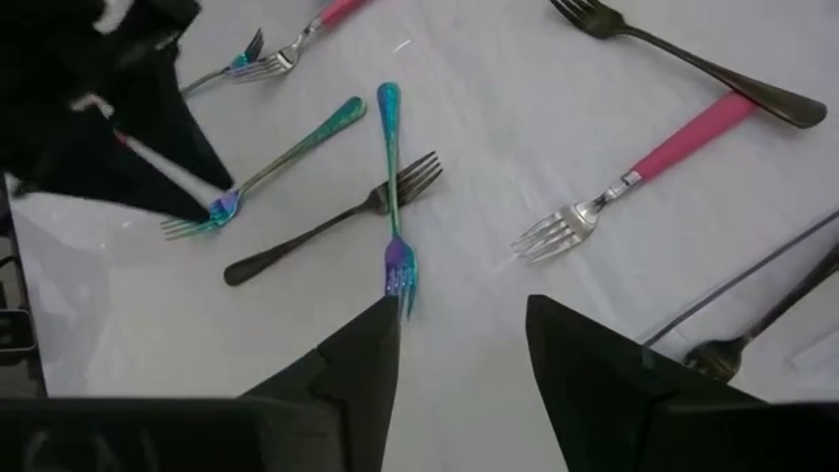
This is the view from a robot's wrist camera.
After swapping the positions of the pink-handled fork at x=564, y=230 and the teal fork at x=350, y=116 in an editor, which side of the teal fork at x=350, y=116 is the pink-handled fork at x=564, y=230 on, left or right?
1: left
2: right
1: left
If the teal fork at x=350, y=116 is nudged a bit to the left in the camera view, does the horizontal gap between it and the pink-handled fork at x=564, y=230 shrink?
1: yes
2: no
2: no
